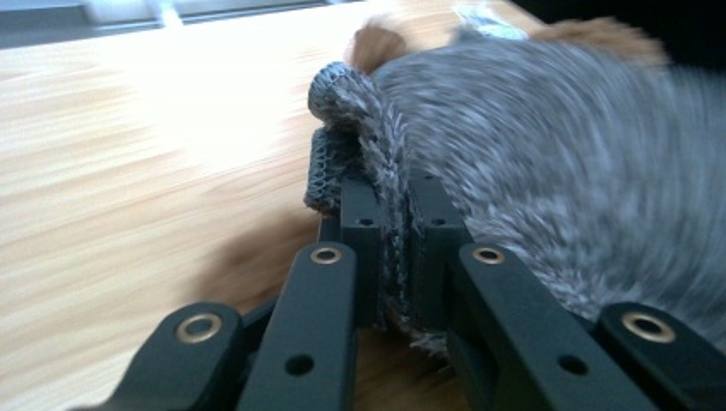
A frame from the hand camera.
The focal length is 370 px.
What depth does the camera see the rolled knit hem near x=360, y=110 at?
109 millimetres
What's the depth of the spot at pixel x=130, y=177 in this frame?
241 millimetres
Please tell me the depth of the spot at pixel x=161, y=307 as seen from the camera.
194 millimetres
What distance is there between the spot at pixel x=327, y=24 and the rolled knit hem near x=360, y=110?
341 millimetres
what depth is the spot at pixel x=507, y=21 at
477 millimetres
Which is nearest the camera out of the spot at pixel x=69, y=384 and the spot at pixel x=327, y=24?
The spot at pixel x=69, y=384
